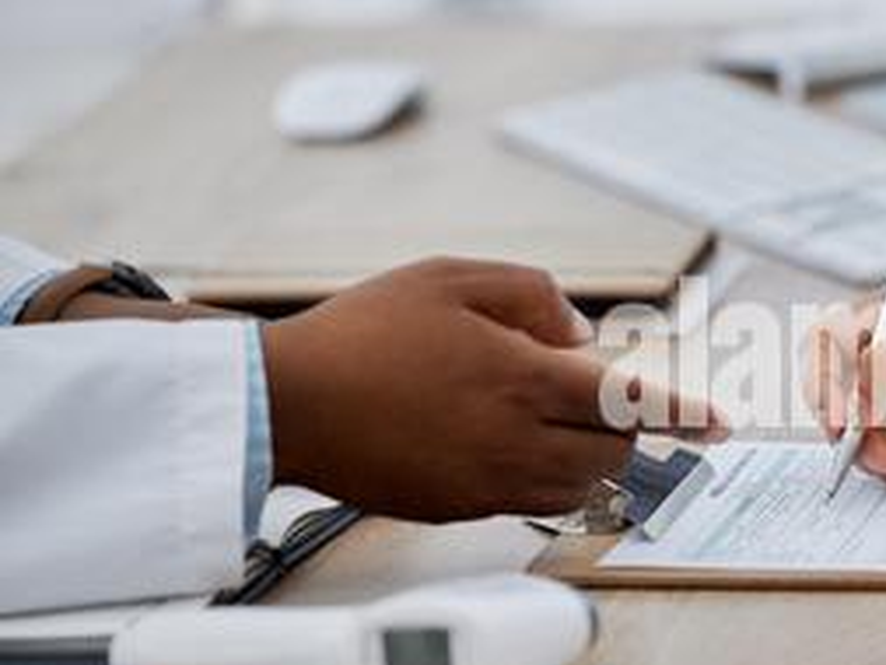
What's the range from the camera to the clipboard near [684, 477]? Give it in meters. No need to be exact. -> Roughly 1.47 m
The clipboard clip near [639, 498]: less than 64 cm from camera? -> No
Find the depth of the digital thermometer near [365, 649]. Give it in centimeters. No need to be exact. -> Roughly 129 cm
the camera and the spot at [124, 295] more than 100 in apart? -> No
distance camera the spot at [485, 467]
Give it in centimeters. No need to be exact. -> Roughly 141 cm
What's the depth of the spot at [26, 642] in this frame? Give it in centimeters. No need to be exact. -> Roughly 136 cm
